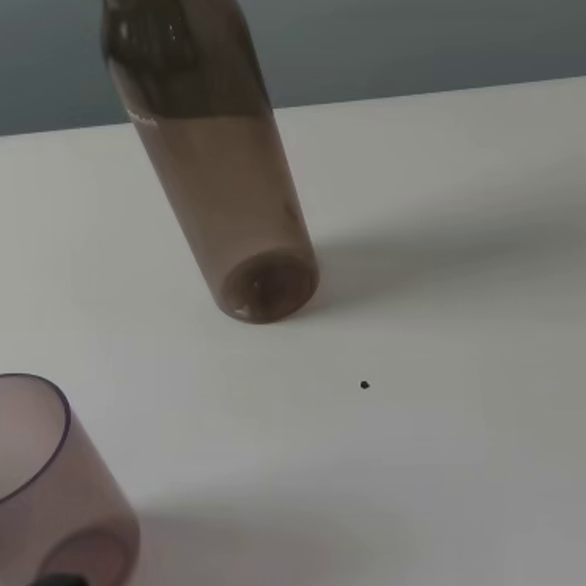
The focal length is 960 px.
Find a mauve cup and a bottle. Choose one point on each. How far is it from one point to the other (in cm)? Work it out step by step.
Mauve cup: at (29, 504), depth ≈ 33.3 cm
Bottle: at (229, 147), depth ≈ 44.3 cm
Offset across the image ≈ 15.4 cm
Depth offset = 44.3 - 33.3 = 11.0 cm
Total distance = √(offset across the image² + depth offset²) = √(15.4² + 11.0²) = 18.9 cm
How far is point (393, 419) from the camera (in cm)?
45.8
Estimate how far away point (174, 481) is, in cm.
44.6
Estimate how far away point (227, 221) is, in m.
0.470
